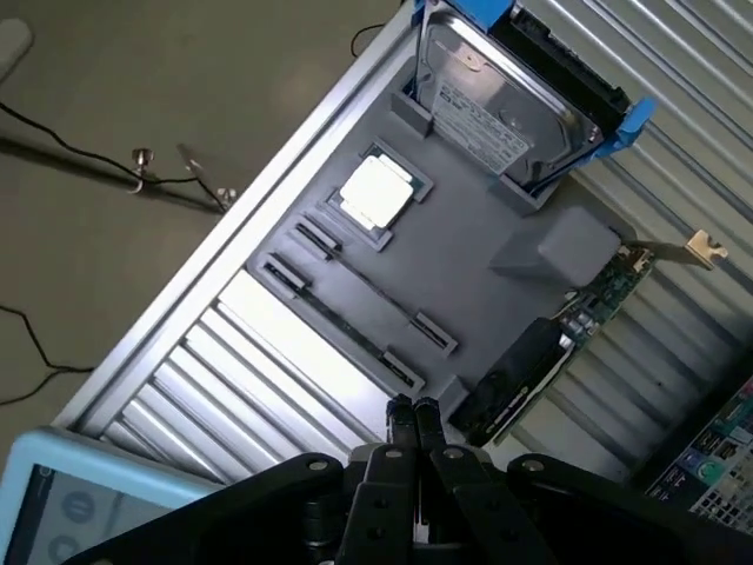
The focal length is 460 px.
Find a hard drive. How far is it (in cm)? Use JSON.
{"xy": [492, 100], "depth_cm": 22.9}
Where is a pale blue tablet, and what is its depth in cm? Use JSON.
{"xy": [74, 491], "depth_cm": 32.4}
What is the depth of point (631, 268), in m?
0.270
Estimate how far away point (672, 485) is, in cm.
31.9
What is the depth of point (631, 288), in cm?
26.5
